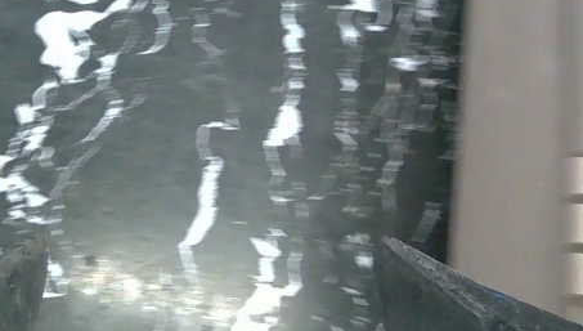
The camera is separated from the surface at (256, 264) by 11.1 in.
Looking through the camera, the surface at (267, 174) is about 11.8 in away.
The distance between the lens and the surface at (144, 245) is 10.2 in.
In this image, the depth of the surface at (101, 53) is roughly 11.0 in.
